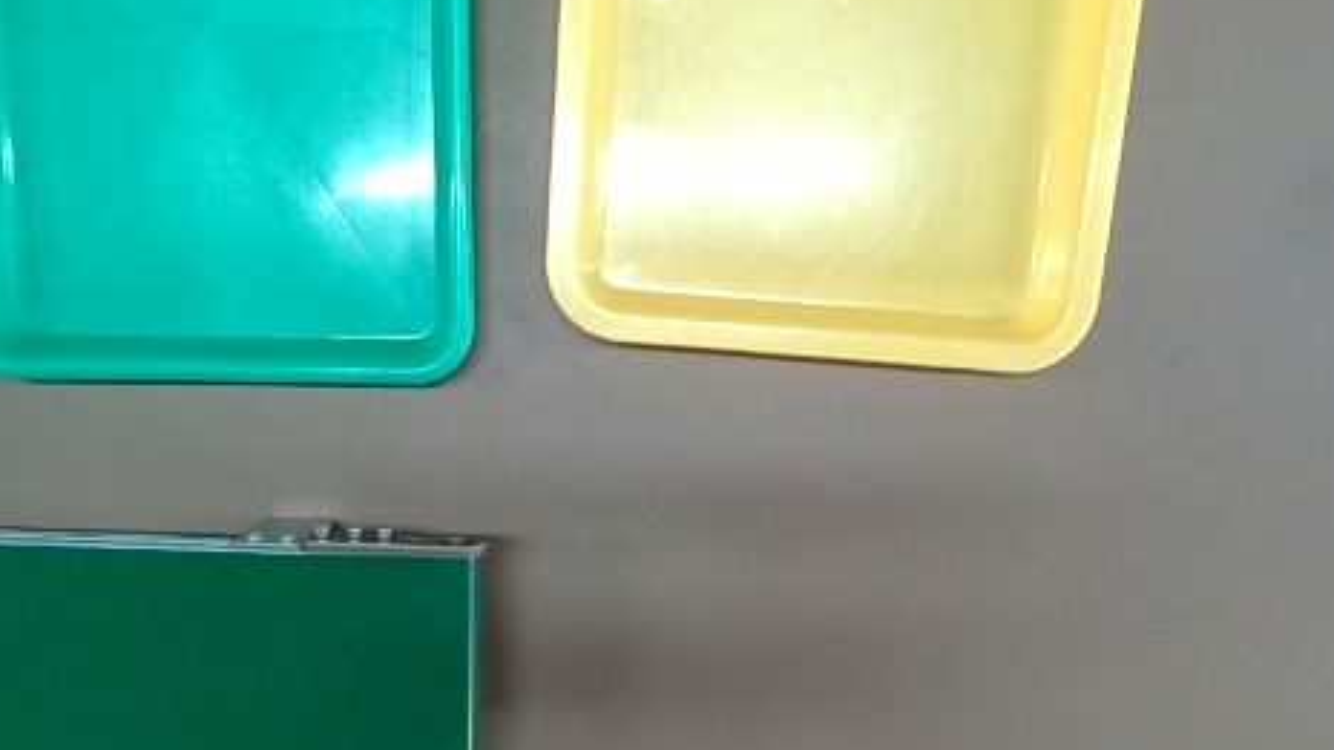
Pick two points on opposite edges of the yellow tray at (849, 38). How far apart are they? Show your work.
Physical size ≈ 26.4 cm
Edges: (561, 65), (1126, 96)
Apparent size = √((1126 - 561)² + (96 - 65)²) = 566 px
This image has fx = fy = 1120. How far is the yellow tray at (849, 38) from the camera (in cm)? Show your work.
Depth = focal length × physical size / apparent size = 1120 × 26.4 / 566 = 52.2 cm
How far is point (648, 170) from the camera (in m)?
0.544
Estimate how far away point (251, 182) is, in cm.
54.4
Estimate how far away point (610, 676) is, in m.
0.590
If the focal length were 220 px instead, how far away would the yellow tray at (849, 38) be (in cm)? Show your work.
Depth = focal length × physical size / apparent size = 220 × 26.4 / 566 = 10.3 cm
